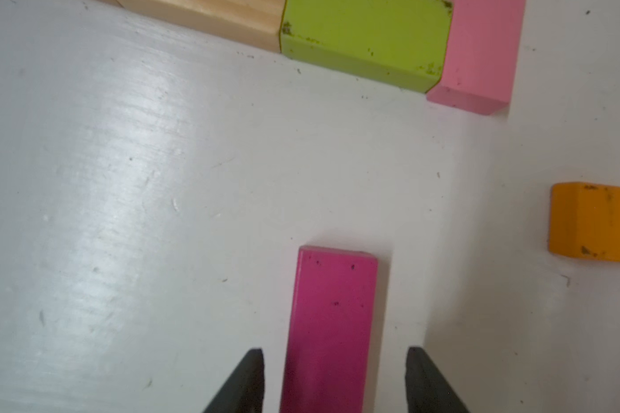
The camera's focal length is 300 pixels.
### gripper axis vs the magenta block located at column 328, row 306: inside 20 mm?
yes

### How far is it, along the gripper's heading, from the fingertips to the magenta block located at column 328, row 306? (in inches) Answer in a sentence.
To be level with the magenta block located at column 328, row 306, the gripper must still advance 0.6 in.

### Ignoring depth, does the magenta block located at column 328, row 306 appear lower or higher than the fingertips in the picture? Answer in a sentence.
The magenta block located at column 328, row 306 is higher in the picture.

